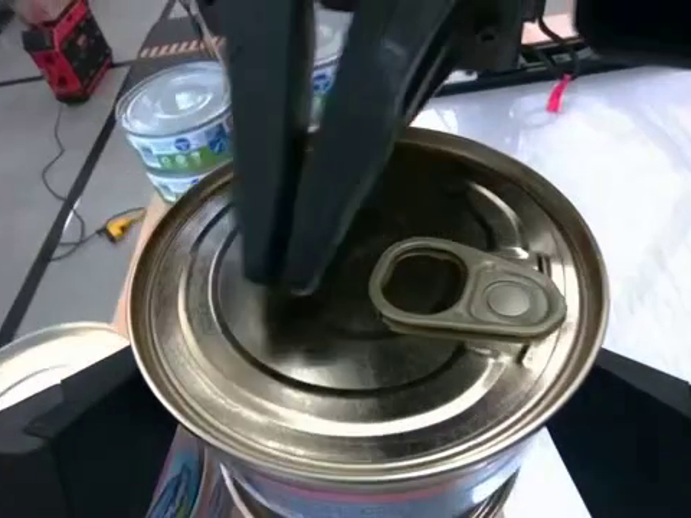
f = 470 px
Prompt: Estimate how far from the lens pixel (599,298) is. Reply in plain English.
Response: About 85 millimetres from the camera.

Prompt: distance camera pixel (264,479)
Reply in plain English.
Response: Estimated at 74 millimetres.

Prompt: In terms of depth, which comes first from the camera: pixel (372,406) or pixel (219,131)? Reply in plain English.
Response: Pixel (372,406) is nearer the lens.

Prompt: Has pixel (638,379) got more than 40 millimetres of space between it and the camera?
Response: yep

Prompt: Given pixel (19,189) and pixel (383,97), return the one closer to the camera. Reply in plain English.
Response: That's pixel (383,97).

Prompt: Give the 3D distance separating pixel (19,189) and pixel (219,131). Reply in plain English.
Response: My estimate is 2285 millimetres.

